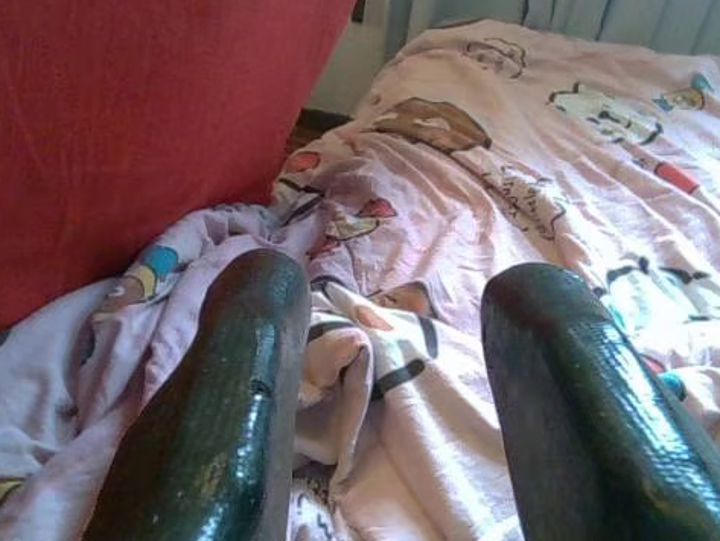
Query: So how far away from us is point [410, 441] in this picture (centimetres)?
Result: 38.7 cm
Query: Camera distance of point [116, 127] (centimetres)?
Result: 36.1 cm
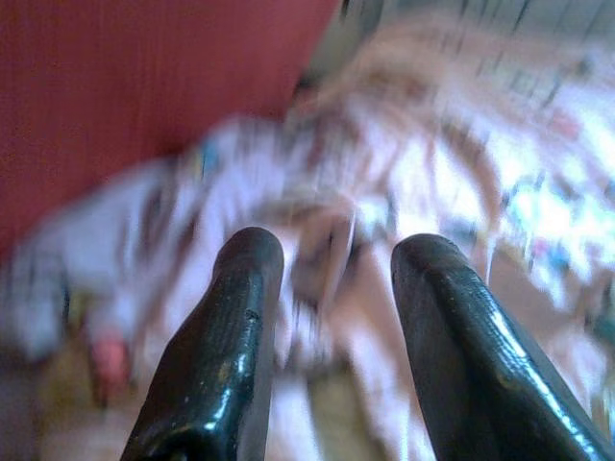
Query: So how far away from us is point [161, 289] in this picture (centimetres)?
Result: 29.2 cm
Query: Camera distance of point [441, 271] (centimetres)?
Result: 7.7 cm
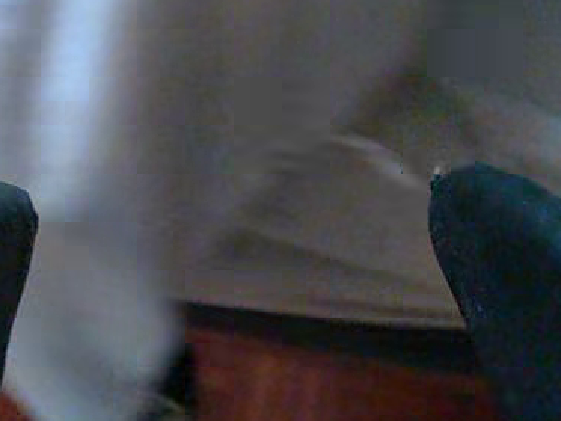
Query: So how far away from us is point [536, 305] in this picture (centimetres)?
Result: 7.6 cm
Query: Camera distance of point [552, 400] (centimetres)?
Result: 7.3 cm
